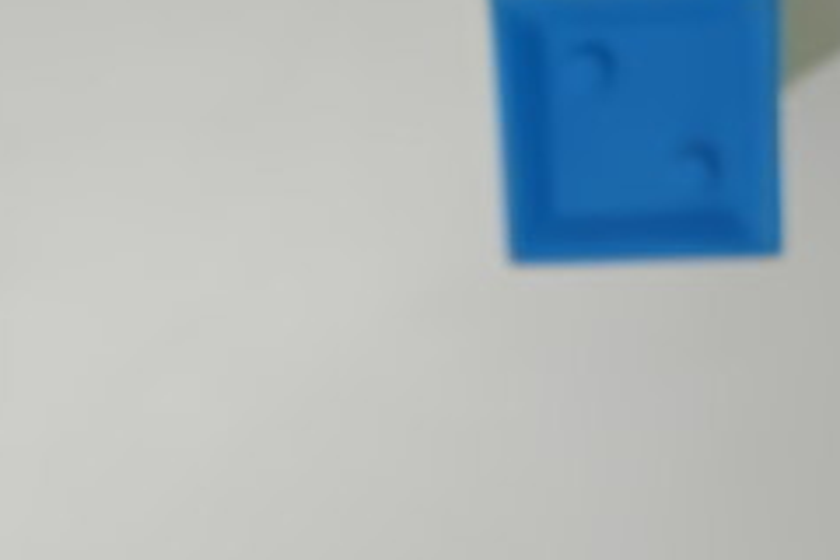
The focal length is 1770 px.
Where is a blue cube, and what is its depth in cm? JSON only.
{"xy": [635, 47], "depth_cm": 33.1}
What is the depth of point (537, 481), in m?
0.466
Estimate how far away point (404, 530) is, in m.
0.471
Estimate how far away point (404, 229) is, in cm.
44.7
